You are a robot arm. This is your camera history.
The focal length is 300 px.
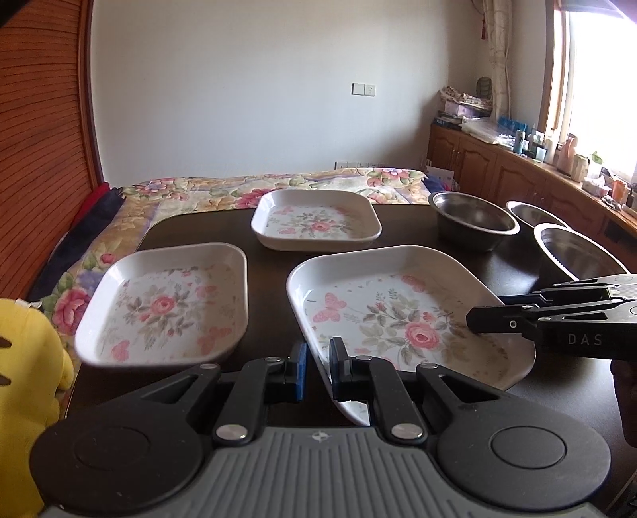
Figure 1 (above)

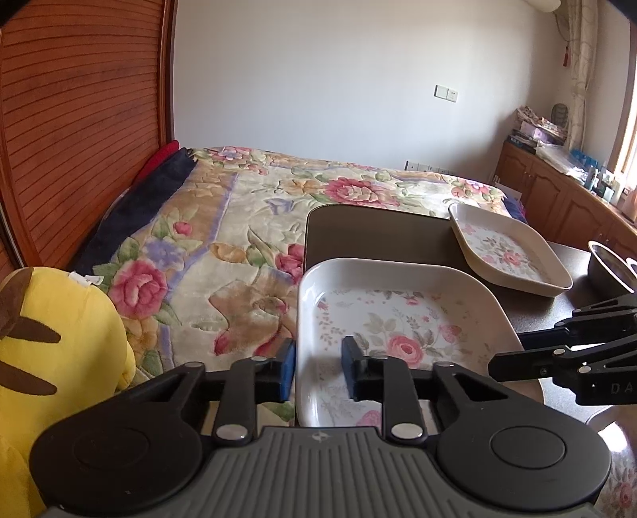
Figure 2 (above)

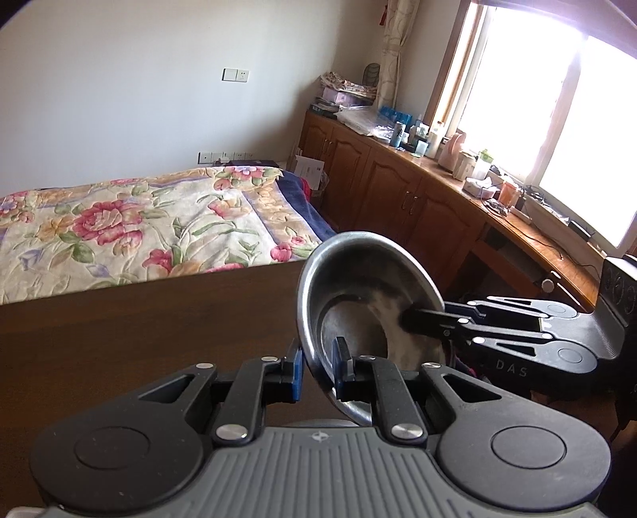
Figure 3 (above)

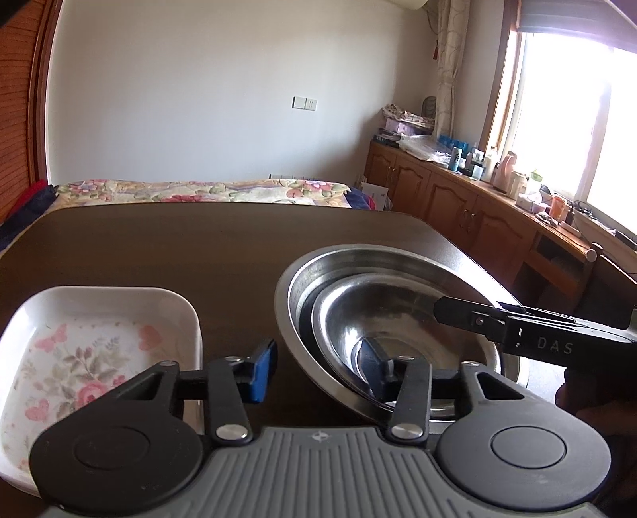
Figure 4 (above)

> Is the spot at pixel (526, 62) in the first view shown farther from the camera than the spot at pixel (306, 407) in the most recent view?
Yes
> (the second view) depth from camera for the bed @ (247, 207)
About 0.792 m
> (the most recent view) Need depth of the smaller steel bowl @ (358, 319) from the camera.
About 0.215 m
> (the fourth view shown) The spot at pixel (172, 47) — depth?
About 1.296 m
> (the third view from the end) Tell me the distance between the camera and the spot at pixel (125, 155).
About 0.651 m
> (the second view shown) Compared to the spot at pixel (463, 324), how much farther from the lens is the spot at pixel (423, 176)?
About 1.016 m
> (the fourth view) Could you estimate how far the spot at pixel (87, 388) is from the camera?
About 0.130 m
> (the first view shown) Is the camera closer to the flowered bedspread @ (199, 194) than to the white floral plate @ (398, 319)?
No
